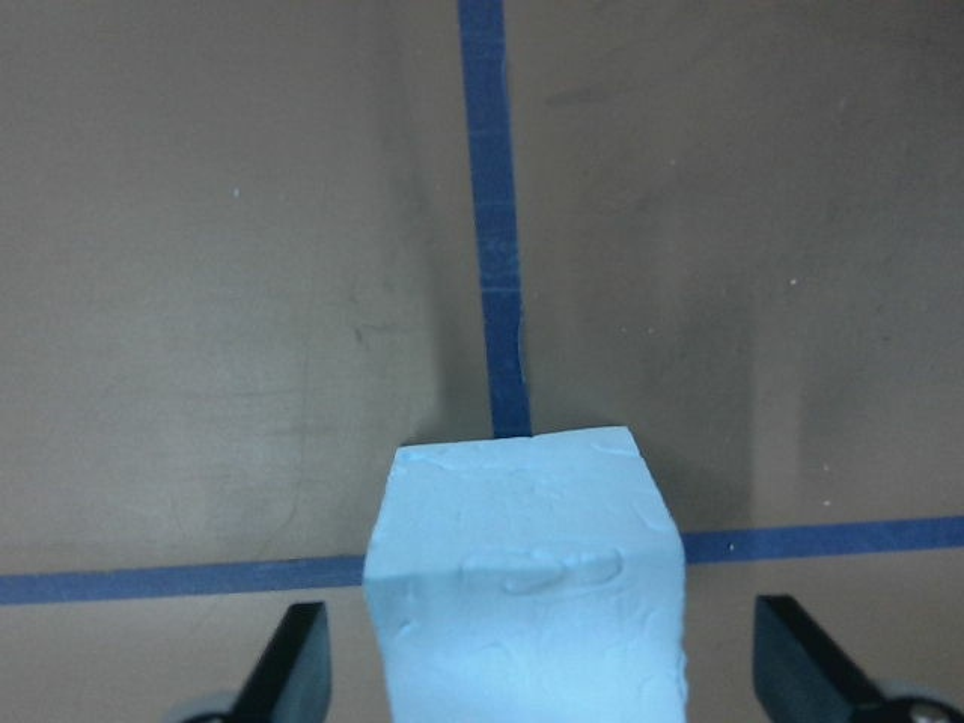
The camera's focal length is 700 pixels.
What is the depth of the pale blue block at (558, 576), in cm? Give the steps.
Real size ≈ 5.8 cm
Edge pixels: (365, 581), (682, 574)
Apparent size = √((682 - 365)² + (581 - 574)²) = 317 px
Distance = focal length · real size / apparent size = 700 · 5.8 / 317 = 12.8 cm
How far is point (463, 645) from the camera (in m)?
0.13
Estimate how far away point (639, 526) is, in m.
0.13
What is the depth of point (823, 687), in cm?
11.5
